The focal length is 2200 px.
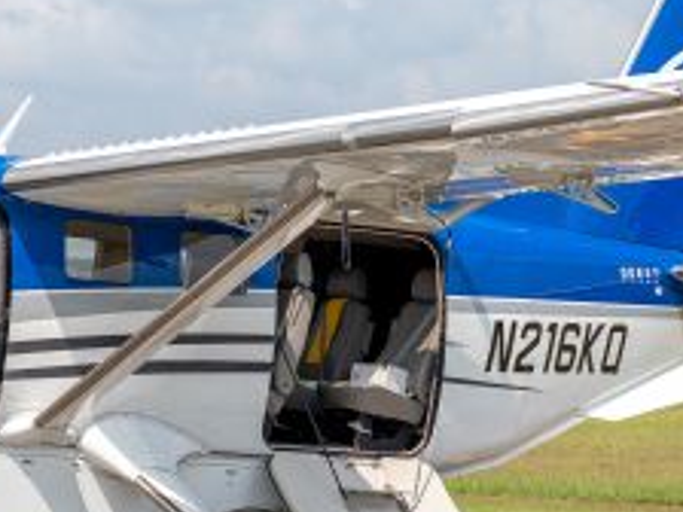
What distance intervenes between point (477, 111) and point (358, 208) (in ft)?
8.64

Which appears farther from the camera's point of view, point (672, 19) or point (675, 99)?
point (672, 19)

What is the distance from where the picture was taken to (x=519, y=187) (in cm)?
1364

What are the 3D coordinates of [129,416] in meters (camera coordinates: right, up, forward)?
(-1.32, -1.00, 13.70)

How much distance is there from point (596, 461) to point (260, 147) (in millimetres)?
22749

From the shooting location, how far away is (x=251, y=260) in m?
13.1

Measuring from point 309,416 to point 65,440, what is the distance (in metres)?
2.21

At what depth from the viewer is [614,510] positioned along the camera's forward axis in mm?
25102

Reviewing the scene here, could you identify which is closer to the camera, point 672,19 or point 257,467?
point 257,467

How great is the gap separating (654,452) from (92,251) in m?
24.1

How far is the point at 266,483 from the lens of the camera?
14.4 metres

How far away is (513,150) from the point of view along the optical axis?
41.1 ft

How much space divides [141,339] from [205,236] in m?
1.40

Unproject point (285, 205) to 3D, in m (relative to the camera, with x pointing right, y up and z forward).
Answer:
(-0.33, 0.30, 13.03)

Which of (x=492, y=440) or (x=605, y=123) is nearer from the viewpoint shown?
(x=605, y=123)

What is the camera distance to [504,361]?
1609cm

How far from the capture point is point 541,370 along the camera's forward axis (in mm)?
16423

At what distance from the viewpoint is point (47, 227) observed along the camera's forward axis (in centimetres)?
1348

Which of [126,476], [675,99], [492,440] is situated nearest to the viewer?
[675,99]

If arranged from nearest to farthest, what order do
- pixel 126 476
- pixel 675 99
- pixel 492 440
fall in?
pixel 675 99 → pixel 126 476 → pixel 492 440

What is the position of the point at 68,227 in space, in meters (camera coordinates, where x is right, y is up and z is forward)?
(-1.70, 0.18, 13.62)

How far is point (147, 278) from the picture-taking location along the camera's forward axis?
14.0 m

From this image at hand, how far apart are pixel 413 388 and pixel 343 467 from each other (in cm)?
90
